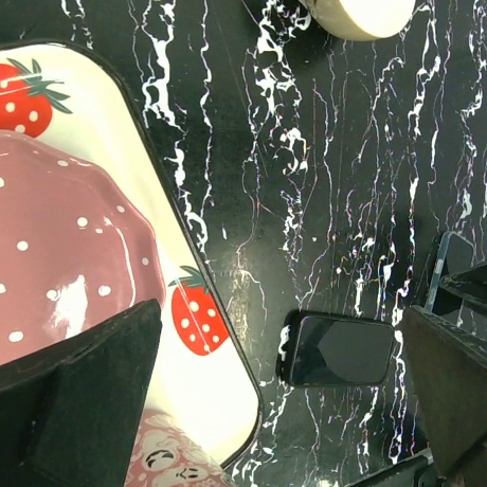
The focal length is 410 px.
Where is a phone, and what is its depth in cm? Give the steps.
Location: (332, 349)
Opposite edges: (333, 386), (343, 316)
Span in the image = √((343 - 333)² + (386 - 316)²) = 71 px
Physical span ≈ 7.4 cm
Depth = focal length × physical span / span in the image = 410 × 7.4 / 71 = 42.7 cm
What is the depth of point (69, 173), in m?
0.26
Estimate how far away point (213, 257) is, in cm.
35.2
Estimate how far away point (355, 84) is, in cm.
43.4
